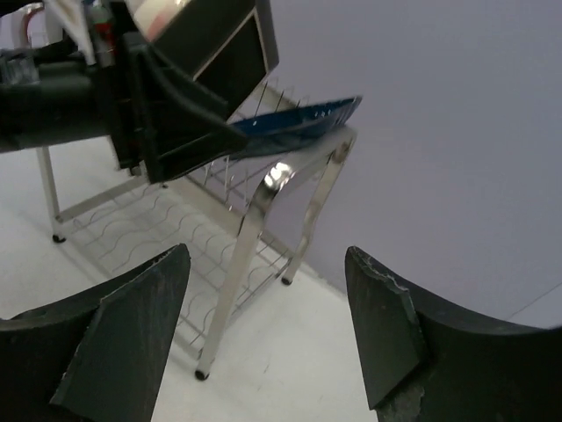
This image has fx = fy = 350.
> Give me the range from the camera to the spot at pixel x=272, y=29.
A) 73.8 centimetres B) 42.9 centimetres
B)
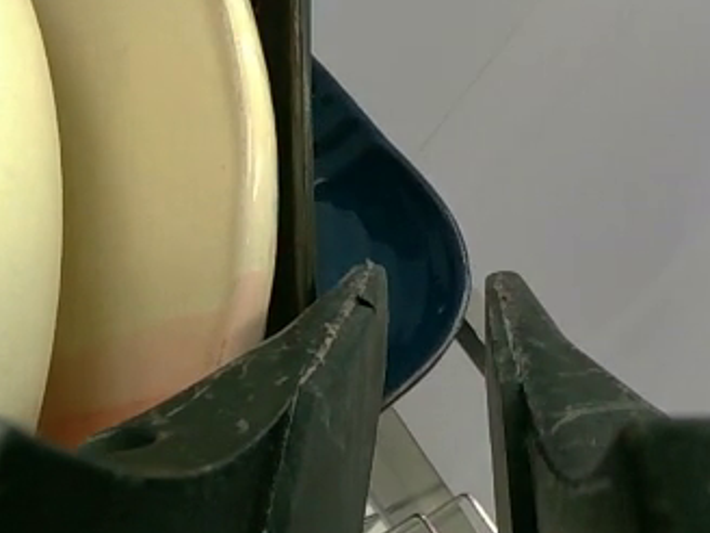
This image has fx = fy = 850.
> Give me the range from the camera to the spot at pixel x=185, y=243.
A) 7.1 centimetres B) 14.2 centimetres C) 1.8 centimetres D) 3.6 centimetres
B)
